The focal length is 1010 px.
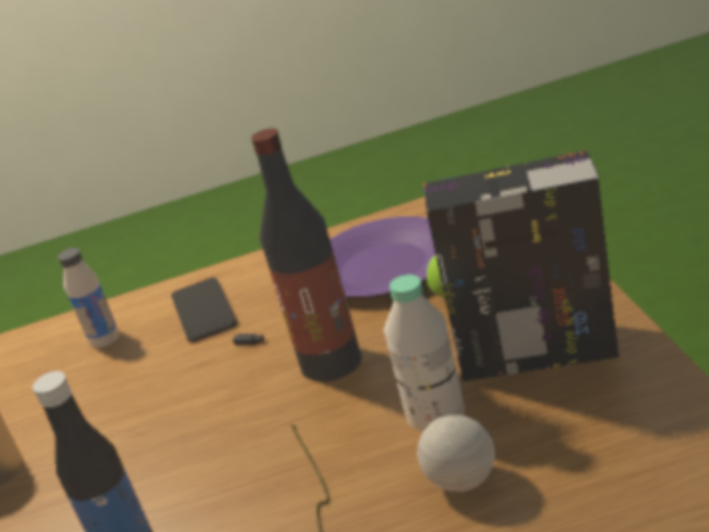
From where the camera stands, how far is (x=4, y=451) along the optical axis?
3.727ft

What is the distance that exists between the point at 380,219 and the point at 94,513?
26.83 inches

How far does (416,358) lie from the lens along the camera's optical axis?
3.326 feet

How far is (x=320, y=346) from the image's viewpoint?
1.15 m

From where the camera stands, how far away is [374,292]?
4.230 ft

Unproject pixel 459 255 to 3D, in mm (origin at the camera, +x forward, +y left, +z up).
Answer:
(1042, -106, 11)

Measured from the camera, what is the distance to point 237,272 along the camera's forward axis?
1461 mm

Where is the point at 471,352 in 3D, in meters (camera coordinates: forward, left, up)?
(1.102, -0.125, -0.093)

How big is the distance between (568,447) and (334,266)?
0.32 metres

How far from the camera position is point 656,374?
41.94 inches

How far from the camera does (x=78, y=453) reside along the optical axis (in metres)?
0.88

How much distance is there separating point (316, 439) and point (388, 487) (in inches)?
4.71

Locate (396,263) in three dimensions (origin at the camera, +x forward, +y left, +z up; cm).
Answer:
(137.3, -5.5, 0.4)

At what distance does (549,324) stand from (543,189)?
0.16m

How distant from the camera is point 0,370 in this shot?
137.3 cm

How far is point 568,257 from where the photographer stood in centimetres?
104.1
